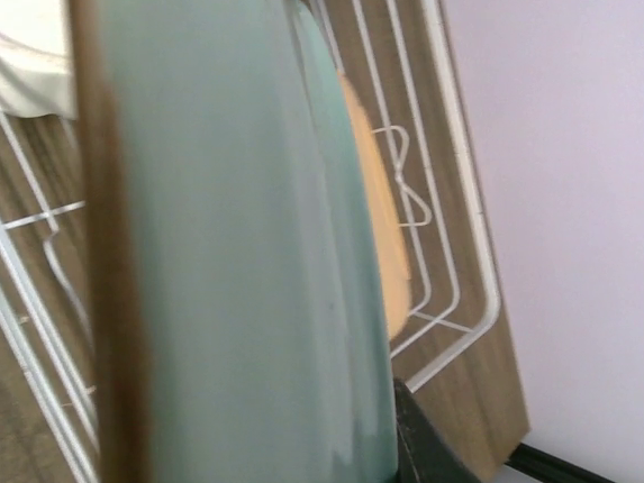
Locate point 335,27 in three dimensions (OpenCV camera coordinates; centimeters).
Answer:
(1.2, -19.6, 40.1)

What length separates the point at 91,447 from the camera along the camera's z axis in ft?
0.94

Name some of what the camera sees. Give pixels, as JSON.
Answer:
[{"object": "orange plate", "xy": [378, 222]}, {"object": "green plate", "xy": [236, 257]}]

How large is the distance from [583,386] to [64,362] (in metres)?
0.56

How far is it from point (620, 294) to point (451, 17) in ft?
1.17

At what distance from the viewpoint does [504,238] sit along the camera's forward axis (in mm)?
544

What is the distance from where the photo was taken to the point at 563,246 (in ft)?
1.59

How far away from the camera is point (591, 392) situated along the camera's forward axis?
0.53 meters

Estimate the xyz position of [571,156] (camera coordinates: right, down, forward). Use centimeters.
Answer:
(25.8, -8.8, 44.3)

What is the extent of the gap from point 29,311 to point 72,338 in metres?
0.03

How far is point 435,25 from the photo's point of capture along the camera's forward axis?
48.0cm

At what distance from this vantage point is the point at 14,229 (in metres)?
0.27

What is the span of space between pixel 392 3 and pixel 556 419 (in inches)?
22.18

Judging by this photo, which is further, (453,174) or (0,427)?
(453,174)

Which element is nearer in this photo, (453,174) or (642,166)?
(642,166)

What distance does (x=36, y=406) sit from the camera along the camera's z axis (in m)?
0.27

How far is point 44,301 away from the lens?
275 millimetres

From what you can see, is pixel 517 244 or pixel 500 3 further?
pixel 517 244
